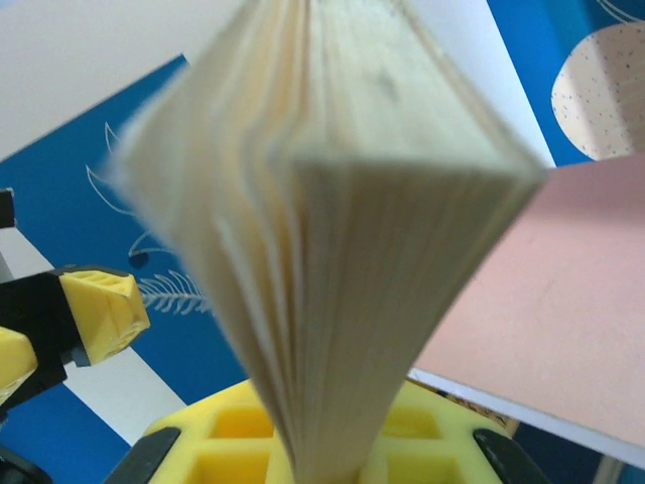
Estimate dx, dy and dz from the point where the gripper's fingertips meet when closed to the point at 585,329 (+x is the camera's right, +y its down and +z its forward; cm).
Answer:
(11.2, 0.4, 7.4)

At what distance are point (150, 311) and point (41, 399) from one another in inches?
9.39

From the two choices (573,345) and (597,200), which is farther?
(597,200)

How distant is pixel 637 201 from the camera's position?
21.3cm

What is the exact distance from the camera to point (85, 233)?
0.71m

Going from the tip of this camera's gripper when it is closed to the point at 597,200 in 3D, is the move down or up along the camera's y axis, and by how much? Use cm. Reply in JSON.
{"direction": "up", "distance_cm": 5.9}

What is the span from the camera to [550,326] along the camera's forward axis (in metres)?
0.18

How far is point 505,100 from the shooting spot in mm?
558

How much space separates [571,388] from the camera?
0.494 ft

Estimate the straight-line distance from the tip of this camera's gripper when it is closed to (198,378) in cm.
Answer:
78.9

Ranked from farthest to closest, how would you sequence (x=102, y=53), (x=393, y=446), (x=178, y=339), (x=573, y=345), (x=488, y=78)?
1. (x=178, y=339)
2. (x=102, y=53)
3. (x=488, y=78)
4. (x=573, y=345)
5. (x=393, y=446)

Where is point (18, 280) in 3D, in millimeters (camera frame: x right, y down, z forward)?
(-176, 23, 228)

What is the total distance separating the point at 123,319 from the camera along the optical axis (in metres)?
0.22

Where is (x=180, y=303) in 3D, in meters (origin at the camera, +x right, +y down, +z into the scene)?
(-0.274, 0.120, 0.777)

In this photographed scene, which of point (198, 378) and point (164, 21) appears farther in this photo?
point (198, 378)

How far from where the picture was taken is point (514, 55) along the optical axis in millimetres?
504

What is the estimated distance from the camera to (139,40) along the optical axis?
26.28 inches

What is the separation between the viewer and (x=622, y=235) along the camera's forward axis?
199mm

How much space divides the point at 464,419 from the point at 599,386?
116 millimetres

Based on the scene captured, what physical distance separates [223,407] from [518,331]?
163 mm

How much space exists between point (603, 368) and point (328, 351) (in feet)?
0.50

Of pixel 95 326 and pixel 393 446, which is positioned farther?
pixel 95 326

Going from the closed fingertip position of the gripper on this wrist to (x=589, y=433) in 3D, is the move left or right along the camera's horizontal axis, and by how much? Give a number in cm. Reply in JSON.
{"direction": "right", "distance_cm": 9.3}

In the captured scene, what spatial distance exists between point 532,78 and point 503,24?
0.251 feet

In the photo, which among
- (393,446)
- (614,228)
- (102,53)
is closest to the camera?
(393,446)

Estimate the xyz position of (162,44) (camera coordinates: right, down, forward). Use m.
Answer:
(-0.272, -0.340, 0.678)

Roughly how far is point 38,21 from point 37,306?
2.026 feet
